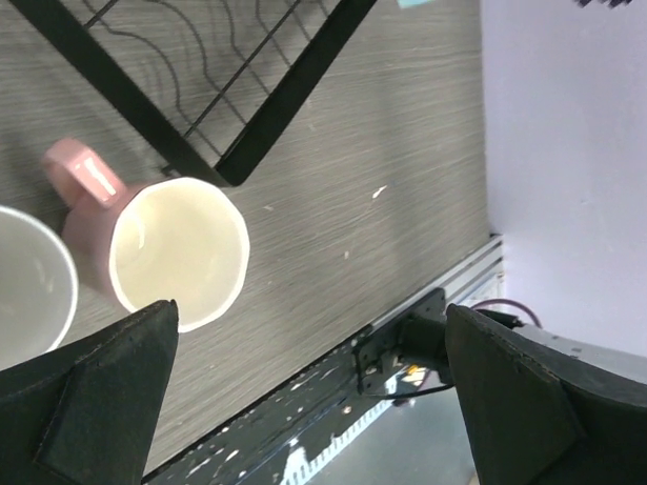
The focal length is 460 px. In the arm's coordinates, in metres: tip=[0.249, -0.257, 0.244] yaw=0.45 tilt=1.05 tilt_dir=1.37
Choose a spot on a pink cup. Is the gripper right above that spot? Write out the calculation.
Pink cup: at (155, 236)
Spot straight below the gripper: (68, 257)
Offset right in the image ≈ 0.049 m
Offset up in the image ≈ 0.013 m
Image right, in the arm's axes = (cos(yaw), sin(yaw)) = (cos(0.45), sin(0.45)) = (0.900, 0.435)
Image up, in the arm's axes = (-sin(yaw), cos(yaw)) = (-0.435, 0.900)
Move = offset right × image right + offset up × image up = 0.049 × (0.900, 0.435) + 0.013 × (-0.435, 0.900) = (0.038, 0.033) m
Target = tip + move = (0.249, -0.257) + (0.038, 0.033) = (0.287, -0.224) m
Distance to move = √(0.038² + 0.033²) = 0.050 m
Lined up (within 0.02 m)? 0.050 ≥ 0.02, so no
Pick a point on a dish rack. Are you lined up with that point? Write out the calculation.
Dish rack: at (260, 46)
Spot straight below the gripper: (68, 257)
Offset right in the image ≈ 0.142 m
Offset up in the image ≈ 0.162 m
Image right, in the arm's axes = (cos(yaw), sin(yaw)) = (cos(0.45), sin(0.45)) = (0.900, 0.435)
Image up, in the arm's axes = (-sin(yaw), cos(yaw)) = (-0.435, 0.900)
Move = offset right × image right + offset up × image up = 0.142 × (0.900, 0.435) + 0.162 × (-0.435, 0.900) = (0.057, 0.208) m
Target = tip + move = (0.249, -0.257) + (0.057, 0.208) = (0.306, -0.049) m
Distance to move = √(0.057² + 0.208²) = 0.216 m
Lined up (within 0.02 m)? 0.216 ≥ 0.02, so no
